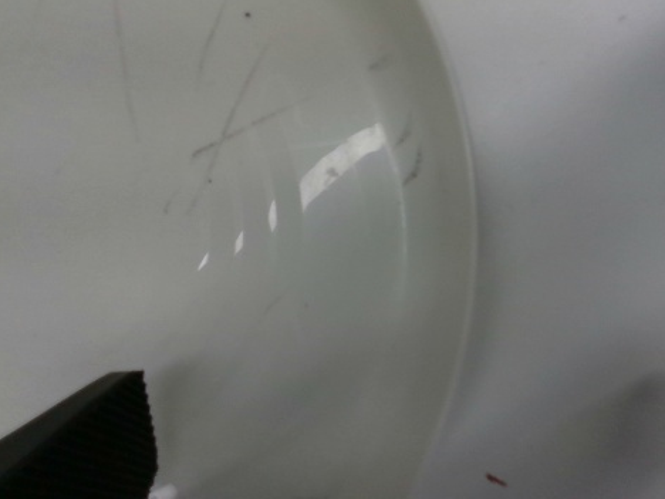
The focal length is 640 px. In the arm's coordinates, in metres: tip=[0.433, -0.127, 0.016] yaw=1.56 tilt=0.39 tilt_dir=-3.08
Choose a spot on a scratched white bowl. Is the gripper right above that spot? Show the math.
Scratched white bowl: pixel (206, 202)
Spot straight below the gripper: (424, 404)
Error right in the picture ≈ -0.046 m
Error up in the picture ≈ 0.043 m
Picture right, in the arm's axes = (cos(yaw), sin(yaw)) = (cos(1.56), sin(1.56)) = (0.011, 1.000)
Picture up, in the arm's axes = (-sin(yaw), cos(yaw)) = (-1.000, 0.011)
Move = error right × picture right + error up × picture up = -0.046 × (0.011, 1.000) + 0.043 × (-1.000, 0.011) = (-0.044, -0.046) m
Goal = tip + move = (0.433, -0.127) + (-0.044, -0.046) = (0.389, -0.173) m
Distance to move = √((-0.044)² + (-0.046)²) = 0.064 m
Lined up (within 0.02 m)? 0.064 ≥ 0.02, so no
